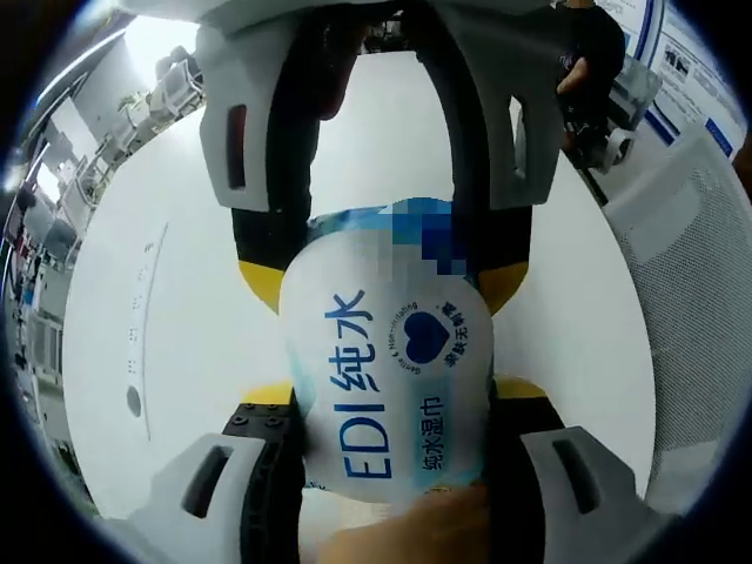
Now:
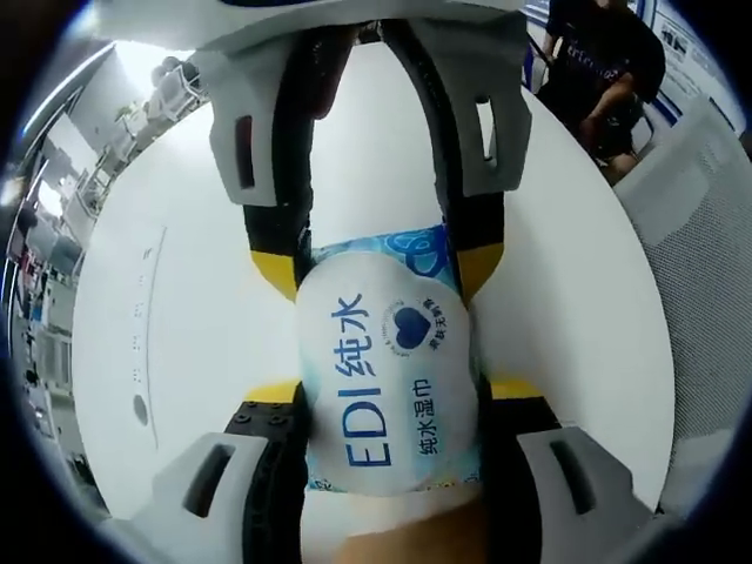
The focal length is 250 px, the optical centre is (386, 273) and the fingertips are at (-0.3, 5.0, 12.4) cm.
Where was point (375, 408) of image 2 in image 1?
[377, 425]
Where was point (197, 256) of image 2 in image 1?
[193, 257]
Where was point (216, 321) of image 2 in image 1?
[212, 324]
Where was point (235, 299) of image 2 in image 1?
[231, 303]
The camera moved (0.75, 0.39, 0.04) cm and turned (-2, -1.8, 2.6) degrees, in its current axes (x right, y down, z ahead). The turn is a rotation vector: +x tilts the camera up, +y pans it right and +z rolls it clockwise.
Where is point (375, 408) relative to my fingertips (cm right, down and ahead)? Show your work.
Same point in image 1: (377, 425)
Lens distortion: too large to triangulate
Depth by eye: about 8.6 cm
Right of the camera: about -0.5 cm
Down from the camera: about 5.2 cm
Offset = (right, down, depth) - fingertips = (-0.5, 5.2, 8.6) - (-0.3, 5.0, 12.4) = (-0.2, 0.2, -3.8) cm
Between the fingers? maybe
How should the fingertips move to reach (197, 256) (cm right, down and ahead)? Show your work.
Same point in image 1: (193, 257)
Lens distortion: too large to triangulate
Depth by eye: about 20.5 cm
Right of the camera: about -19.8 cm
Down from the camera: about -1.7 cm
Offset = (right, down, depth) - fingertips = (-19.8, -1.7, 20.5) - (-0.3, 5.0, 12.4) = (-19.5, -6.7, 8.1) cm
Between the fingers? no
